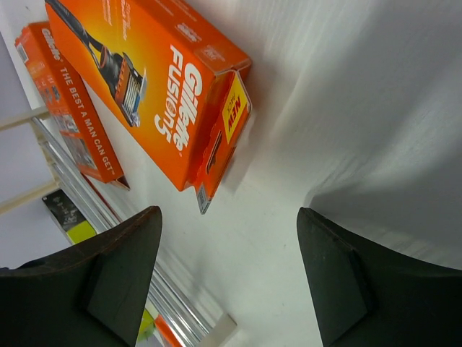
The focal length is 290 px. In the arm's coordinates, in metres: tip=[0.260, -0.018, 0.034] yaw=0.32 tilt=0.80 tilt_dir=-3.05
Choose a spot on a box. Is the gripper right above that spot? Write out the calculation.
Box: pixel (58, 82)
Where the gripper would land: (262, 179)
Gap right in the picture ≈ -0.244 m
Gap up in the picture ≈ -0.006 m (as if seen from straight overhead; perspective puts the point's pixel above the landing spot)
Picture right, in the arm's axes = (cos(yaw), sin(yaw)) = (cos(0.32), sin(0.32)) = (0.949, 0.315)
Picture up, in the arm's axes = (-sin(yaw), cos(yaw)) = (-0.315, 0.949)
Move = gap right × picture right + gap up × picture up = -0.244 × (0.949, 0.315) + (-0.006) × (-0.315, 0.949) = (-0.230, -0.083) m
Goal = tip + move = (0.260, -0.018) + (-0.230, -0.083) = (0.030, -0.101) m
Length of the move = √((-0.230)² + (-0.083)²) = 0.245 m
Lined up (within 0.02 m)? 0.245 ≥ 0.02, so no
